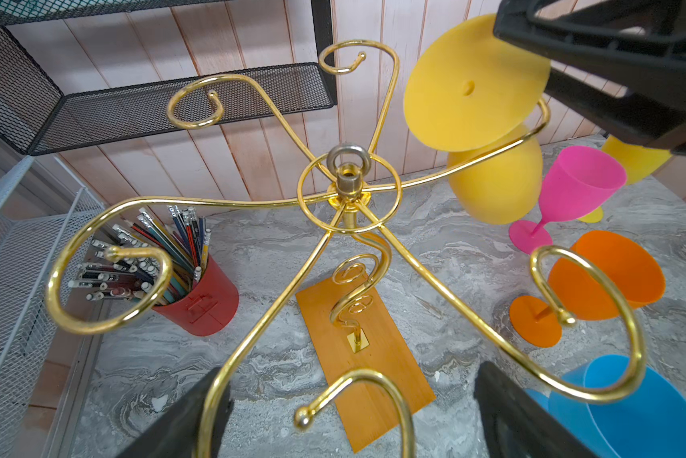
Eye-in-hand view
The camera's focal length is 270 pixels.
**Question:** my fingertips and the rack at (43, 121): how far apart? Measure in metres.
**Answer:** About 0.435 m.

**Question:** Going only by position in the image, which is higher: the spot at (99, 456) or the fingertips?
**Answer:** The fingertips.

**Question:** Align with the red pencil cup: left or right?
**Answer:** Left.

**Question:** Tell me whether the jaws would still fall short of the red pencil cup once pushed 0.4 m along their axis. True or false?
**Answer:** False.

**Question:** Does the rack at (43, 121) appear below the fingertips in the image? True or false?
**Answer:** False.

